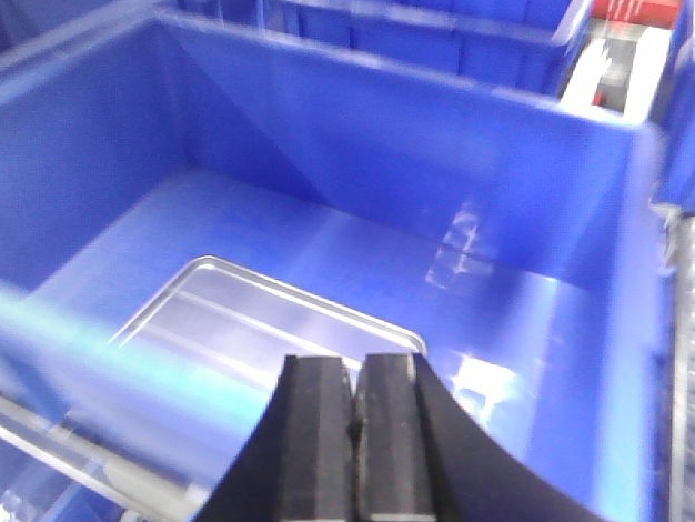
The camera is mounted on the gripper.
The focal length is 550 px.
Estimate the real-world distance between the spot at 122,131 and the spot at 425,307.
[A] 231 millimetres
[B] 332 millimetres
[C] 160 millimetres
B

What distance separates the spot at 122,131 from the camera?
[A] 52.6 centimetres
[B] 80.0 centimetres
A

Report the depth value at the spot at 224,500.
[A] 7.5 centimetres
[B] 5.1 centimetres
A

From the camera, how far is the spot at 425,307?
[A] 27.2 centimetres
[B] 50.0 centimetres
B

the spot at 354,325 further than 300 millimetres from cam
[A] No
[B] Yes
B

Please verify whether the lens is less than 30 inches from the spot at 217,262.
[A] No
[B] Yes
B

